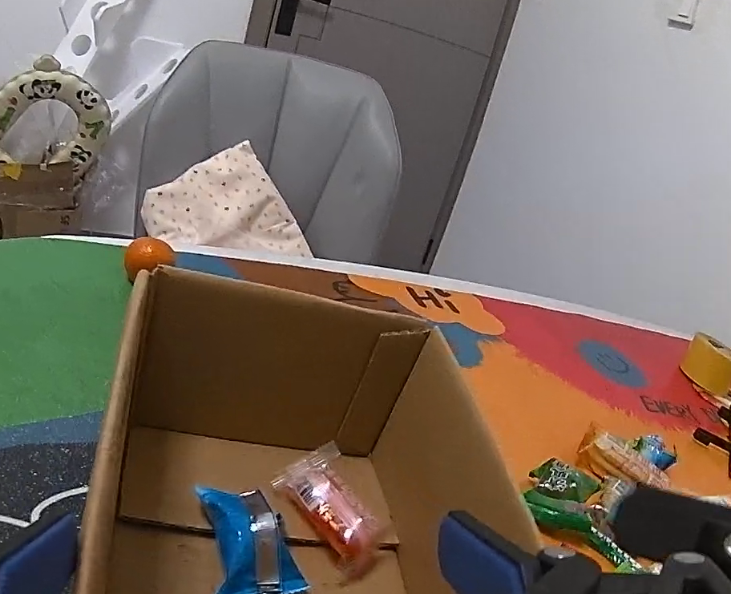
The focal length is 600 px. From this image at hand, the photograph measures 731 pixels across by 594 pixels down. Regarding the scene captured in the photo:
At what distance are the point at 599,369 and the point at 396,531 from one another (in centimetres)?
39.3

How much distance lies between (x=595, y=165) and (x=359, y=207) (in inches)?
31.64

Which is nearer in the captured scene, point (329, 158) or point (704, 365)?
point (704, 365)

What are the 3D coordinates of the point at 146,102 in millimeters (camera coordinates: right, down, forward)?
(-649, -621, 1696)

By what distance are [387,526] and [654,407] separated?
1.323 feet

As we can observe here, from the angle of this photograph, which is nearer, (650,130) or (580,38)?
(650,130)

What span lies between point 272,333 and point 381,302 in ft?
0.910

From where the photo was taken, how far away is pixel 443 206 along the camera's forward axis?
225.3 centimetres

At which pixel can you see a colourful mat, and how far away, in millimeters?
[10,337], 352 millimeters

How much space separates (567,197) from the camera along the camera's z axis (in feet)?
5.329

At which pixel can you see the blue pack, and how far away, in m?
(254, 547), 0.237 m

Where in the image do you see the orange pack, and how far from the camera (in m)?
(330, 510), 0.273 m

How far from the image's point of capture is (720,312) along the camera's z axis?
108.9 cm

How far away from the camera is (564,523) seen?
0.346 m

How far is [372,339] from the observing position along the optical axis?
308mm

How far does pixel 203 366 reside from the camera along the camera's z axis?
306mm

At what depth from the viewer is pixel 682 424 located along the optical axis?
0.567 metres

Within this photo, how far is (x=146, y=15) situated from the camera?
1632 mm

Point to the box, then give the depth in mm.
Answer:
(466, 418), 266 mm

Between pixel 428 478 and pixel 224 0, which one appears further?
pixel 224 0

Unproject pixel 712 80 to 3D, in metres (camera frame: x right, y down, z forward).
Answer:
(0.808, -0.511, 1.139)
